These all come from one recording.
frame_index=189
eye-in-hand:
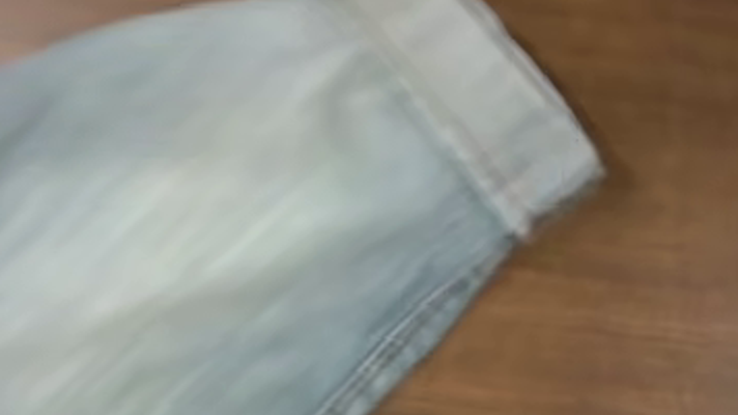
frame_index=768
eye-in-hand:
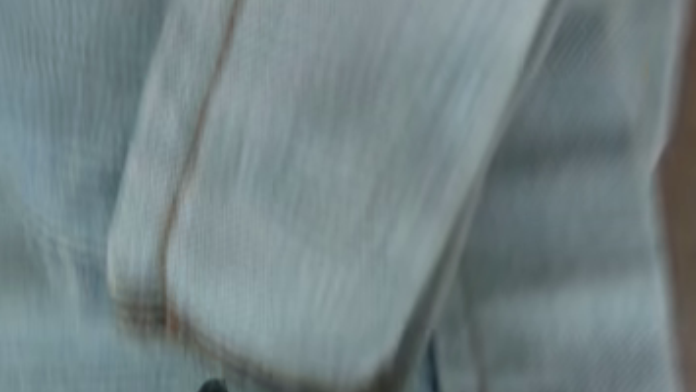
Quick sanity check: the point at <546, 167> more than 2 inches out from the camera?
yes

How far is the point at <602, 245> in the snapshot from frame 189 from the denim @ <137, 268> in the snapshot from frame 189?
approx. 6.1 inches

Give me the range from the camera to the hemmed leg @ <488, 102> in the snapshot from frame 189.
approx. 8.8 inches

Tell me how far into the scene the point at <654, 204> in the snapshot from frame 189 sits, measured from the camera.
approx. 8.5 inches

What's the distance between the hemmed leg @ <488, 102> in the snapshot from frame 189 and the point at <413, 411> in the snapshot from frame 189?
approx. 4.1 inches

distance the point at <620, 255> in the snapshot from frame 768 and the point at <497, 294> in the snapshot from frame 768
approx. 0.9 inches

